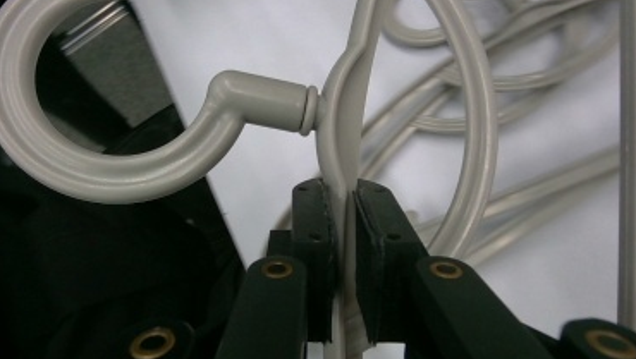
Q1. At what distance from the camera does the surface at column 103, row 234 appear?
A1. 28.7 cm.

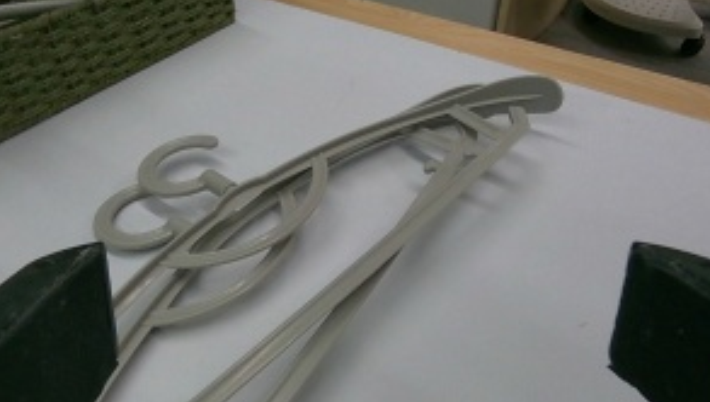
Q2. At what distance from the camera does the surface at column 221, row 289 appear?
A2. 28.0 cm.

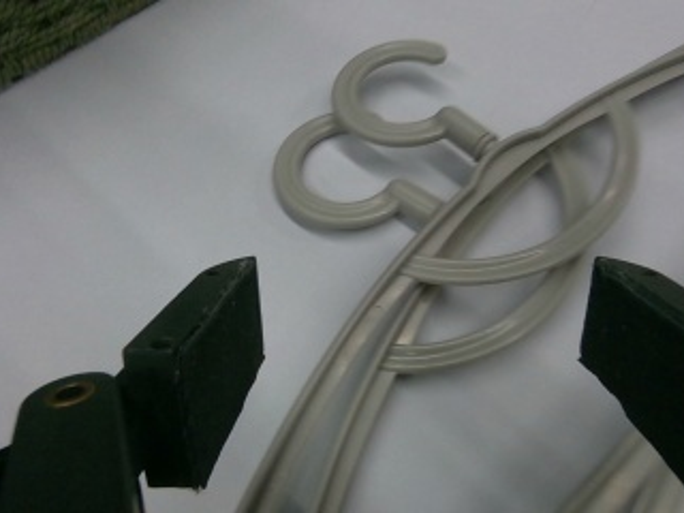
Q3. At what distance from the camera does the surface at column 24, row 163 appear?
A3. 22.4 cm.

